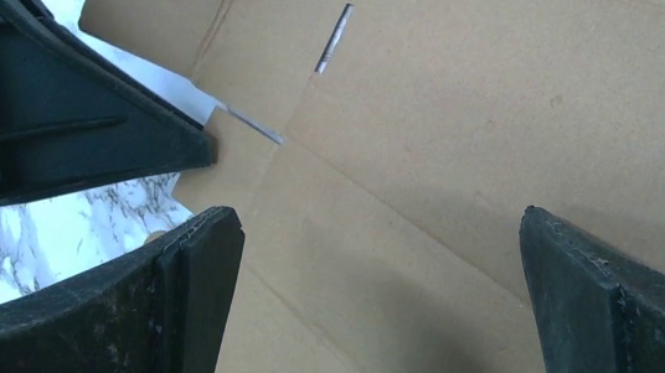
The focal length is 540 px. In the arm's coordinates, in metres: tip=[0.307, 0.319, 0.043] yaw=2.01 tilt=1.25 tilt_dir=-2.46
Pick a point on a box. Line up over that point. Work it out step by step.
Box: pixel (623, 56)
Spot straight below the gripper: (433, 232)
Offset right in the image ≈ 0.063 m
Offset up in the image ≈ 0.042 m
Image right, in the arm's axes = (cos(yaw), sin(yaw)) = (cos(2.01), sin(2.01)) = (-0.425, 0.905)
Image up, in the arm's axes = (-sin(yaw), cos(yaw)) = (-0.905, -0.425)
Move = offset right × image right + offset up × image up = 0.063 × (-0.425, 0.905) + 0.042 × (-0.905, -0.425) = (-0.065, 0.039) m
Target = tip + move = (0.307, 0.319) + (-0.065, 0.039) = (0.242, 0.358) m
Distance to move = √((-0.065)² + 0.039²) = 0.076 m
Lined up to begin with (within 0.02 m)? 0.076 ≥ 0.02, so no
